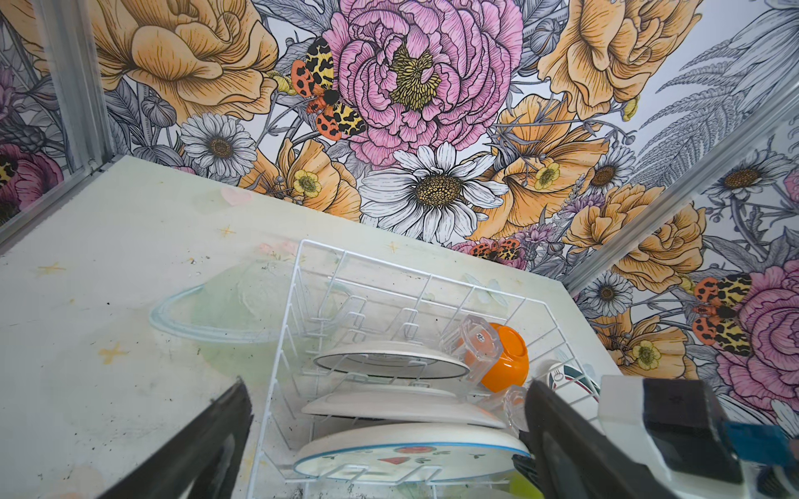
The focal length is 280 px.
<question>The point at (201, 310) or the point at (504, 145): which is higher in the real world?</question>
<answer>The point at (504, 145).</answer>
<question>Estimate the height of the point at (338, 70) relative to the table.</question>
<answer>~26.0 cm.</answer>
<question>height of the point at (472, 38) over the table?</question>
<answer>~38.6 cm.</answer>
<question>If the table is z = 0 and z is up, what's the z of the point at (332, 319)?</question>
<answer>~0.0 cm.</answer>
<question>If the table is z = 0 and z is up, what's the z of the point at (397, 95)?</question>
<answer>~26.4 cm.</answer>
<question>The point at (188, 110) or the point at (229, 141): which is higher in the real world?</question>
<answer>The point at (188, 110).</answer>
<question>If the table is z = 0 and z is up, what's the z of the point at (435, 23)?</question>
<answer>~37.9 cm.</answer>
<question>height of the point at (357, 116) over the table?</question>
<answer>~20.3 cm.</answer>
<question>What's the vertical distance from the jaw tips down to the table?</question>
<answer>~28.8 cm.</answer>
